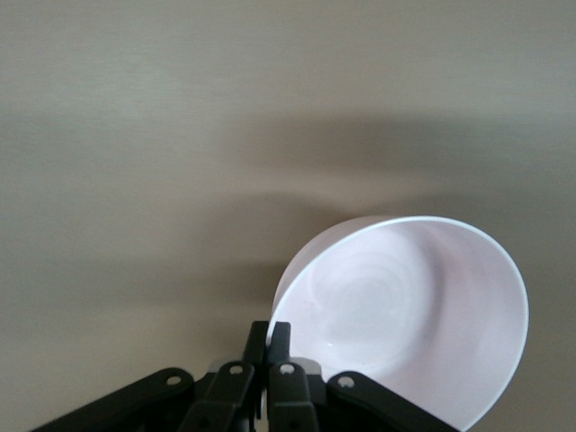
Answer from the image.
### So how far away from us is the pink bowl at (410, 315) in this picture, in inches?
About 7.6 inches.

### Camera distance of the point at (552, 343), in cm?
About 22.2 centimeters.

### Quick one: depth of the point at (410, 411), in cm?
About 9.8 centimeters.

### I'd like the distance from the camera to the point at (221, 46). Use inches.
About 7.1 inches.

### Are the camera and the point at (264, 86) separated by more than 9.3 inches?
No.

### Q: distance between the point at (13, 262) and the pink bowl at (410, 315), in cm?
About 22.8 centimeters.

